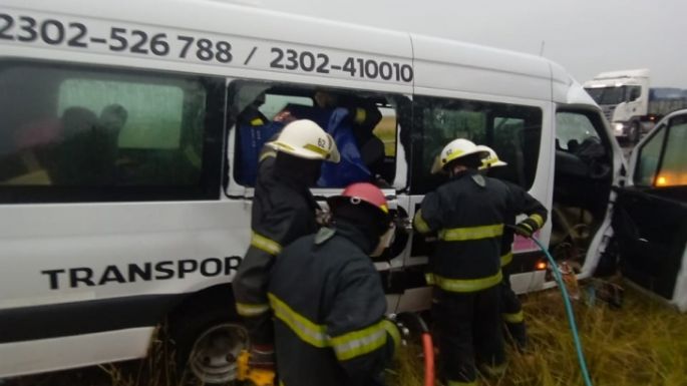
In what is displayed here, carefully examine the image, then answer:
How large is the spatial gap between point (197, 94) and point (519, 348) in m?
2.77

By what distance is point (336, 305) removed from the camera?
1.53 m

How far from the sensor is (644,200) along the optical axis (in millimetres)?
3746

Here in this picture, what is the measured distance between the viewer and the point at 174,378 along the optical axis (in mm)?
2682

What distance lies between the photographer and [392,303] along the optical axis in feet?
10.1

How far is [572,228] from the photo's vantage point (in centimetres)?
457

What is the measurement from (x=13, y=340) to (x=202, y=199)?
3.46 ft

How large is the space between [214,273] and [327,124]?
112 centimetres

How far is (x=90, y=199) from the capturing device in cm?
219

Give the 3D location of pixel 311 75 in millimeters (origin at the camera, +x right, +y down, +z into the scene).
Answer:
(-182, -667, 2600)

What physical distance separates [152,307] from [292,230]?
92 cm

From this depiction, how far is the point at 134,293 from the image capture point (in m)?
2.32

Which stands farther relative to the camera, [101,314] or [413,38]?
[413,38]

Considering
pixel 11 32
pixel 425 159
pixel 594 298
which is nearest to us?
pixel 11 32

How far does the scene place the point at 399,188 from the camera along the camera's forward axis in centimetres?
298

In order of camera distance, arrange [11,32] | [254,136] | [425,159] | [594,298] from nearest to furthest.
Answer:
[11,32]
[254,136]
[425,159]
[594,298]

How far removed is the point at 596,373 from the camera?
300cm

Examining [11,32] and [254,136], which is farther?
[254,136]

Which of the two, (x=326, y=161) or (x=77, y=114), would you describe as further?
(x=326, y=161)

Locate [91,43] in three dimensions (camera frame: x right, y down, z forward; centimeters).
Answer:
(-117, -69, 212)

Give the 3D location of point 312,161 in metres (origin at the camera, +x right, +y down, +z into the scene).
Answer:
(-0.15, -0.15, 2.15)

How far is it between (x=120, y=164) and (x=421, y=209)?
1.69 meters

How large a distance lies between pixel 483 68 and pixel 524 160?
2.74 feet
